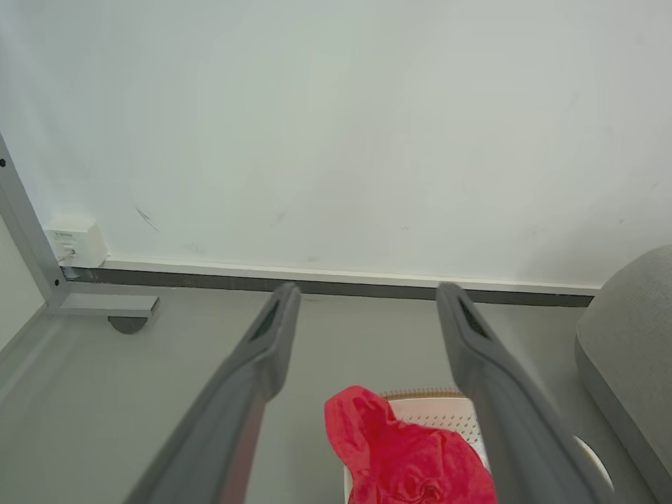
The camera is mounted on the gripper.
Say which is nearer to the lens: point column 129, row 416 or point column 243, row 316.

point column 129, row 416

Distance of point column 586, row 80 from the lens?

57.9 centimetres

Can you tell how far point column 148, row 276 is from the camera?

80.7 centimetres

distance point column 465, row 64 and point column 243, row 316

65.8 centimetres

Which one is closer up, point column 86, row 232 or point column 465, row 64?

point column 465, row 64

